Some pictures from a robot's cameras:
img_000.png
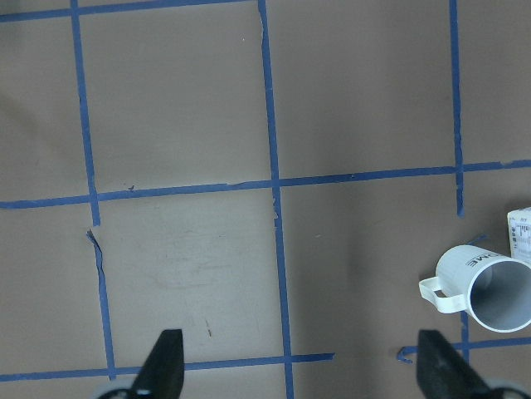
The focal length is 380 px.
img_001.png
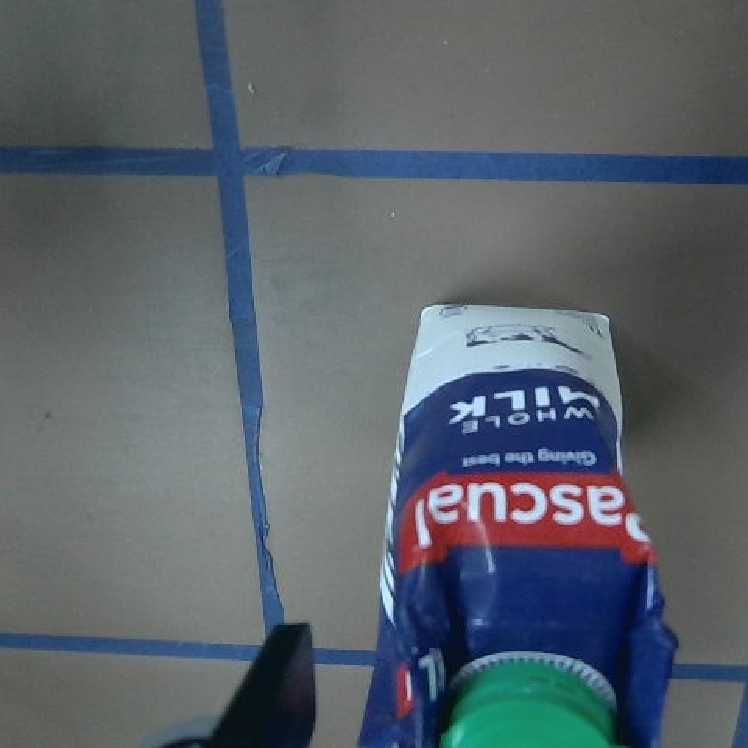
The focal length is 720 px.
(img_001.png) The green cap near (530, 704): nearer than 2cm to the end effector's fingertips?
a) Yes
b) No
b
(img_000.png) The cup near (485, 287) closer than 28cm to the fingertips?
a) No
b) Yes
a
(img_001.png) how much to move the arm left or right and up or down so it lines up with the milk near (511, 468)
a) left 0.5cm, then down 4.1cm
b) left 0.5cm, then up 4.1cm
b
